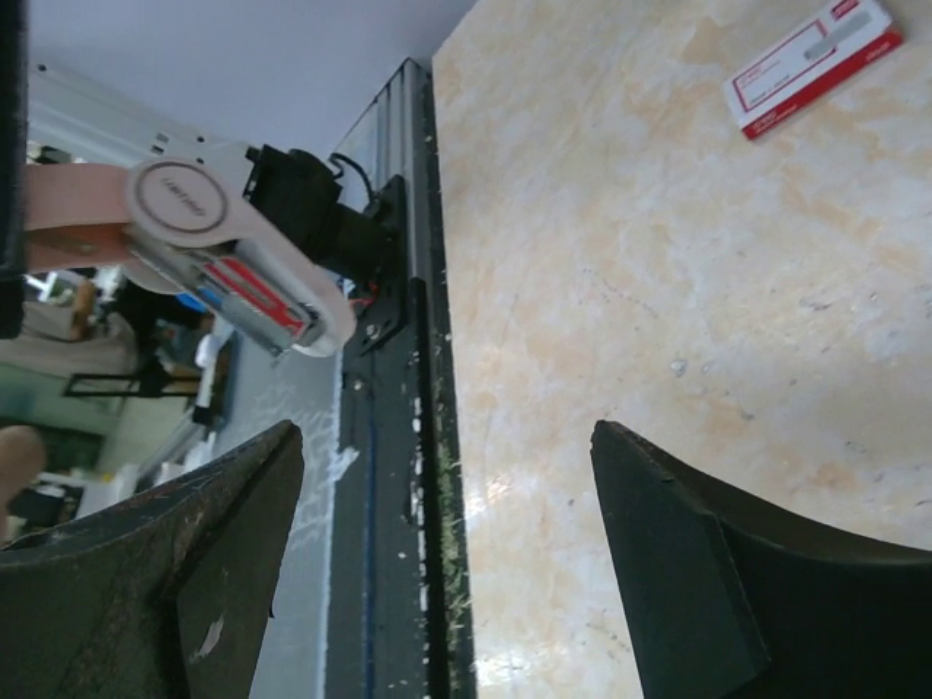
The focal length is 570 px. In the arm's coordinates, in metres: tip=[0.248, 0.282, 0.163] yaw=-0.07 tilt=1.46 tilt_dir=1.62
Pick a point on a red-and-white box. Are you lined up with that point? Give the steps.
Red-and-white box: at (852, 32)
Going straight down, the gripper lands at: (722, 526)
Gap right in the image ≈ 0.117 m
Gap up in the image ≈ 0.190 m
Image right, in the arm's axes = (cos(yaw), sin(yaw)) = (cos(-0.07), sin(-0.07)) = (0.998, -0.070)
Image up, in the arm's axes = (-sin(yaw), cos(yaw)) = (0.070, 0.998)
Move = gap right * image right + gap up * image up = 0.117 * (0.998, -0.070) + 0.190 * (0.070, 0.998) = (0.130, 0.181) m
New position = tip + move = (0.248, 0.282) + (0.130, 0.181) = (0.378, 0.463) m
Distance to move = sqrt(0.130^2 + 0.181^2) = 0.223 m
Lined up (within 0.02 m)? 0.223 >= 0.02, so no
